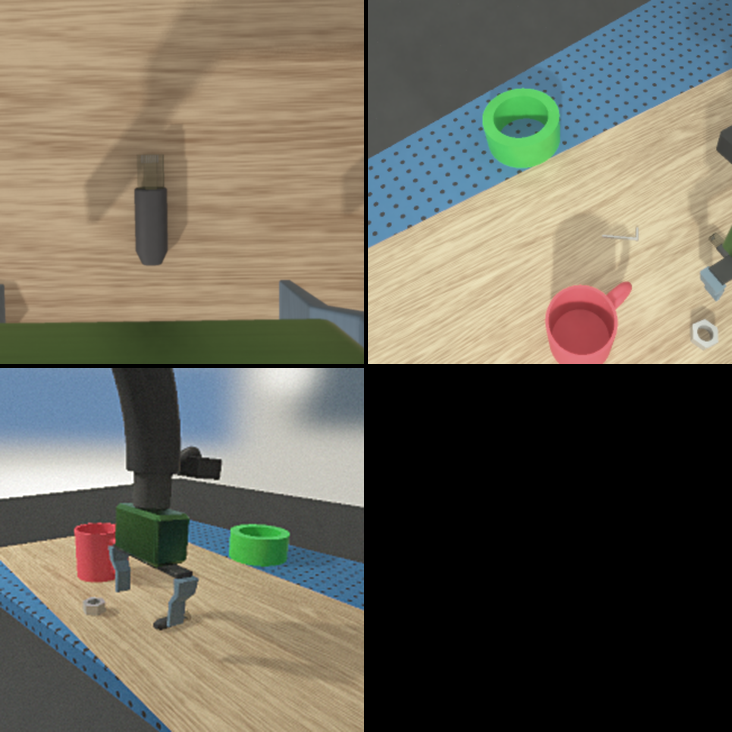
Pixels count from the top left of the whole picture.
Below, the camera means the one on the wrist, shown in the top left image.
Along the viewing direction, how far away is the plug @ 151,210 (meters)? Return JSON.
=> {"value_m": 0.16}
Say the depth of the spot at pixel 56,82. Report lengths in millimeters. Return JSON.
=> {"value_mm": 163}
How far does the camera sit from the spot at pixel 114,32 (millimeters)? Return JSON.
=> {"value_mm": 164}
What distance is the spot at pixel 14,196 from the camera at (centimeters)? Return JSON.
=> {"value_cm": 17}
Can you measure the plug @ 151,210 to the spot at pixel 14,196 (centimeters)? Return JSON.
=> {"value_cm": 6}
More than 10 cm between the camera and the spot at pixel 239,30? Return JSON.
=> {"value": true}
